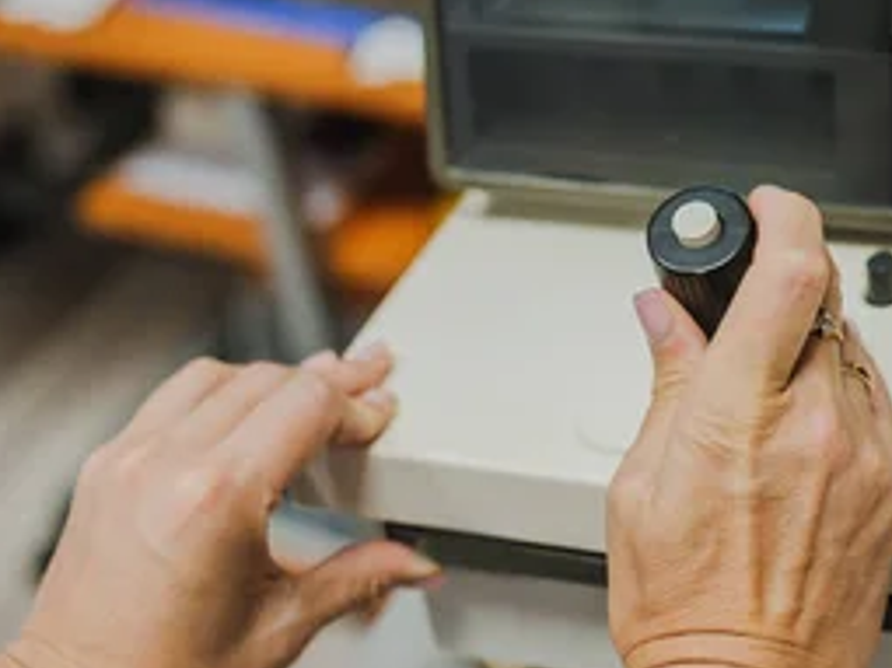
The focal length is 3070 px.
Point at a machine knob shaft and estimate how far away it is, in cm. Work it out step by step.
Pixel: (701, 250)
Edges: (697, 187), (708, 334)
Span in the image = sqrt((708 - 697)**2 + (334 - 187)**2) = 147 px
True span ~ 4.5 cm
Distance from the camera = focal length * true span / span in the image = 3070 * 4.5 / 147 = 94.0 cm
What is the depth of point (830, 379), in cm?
93.8
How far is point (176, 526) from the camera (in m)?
0.99
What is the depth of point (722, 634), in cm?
92.1
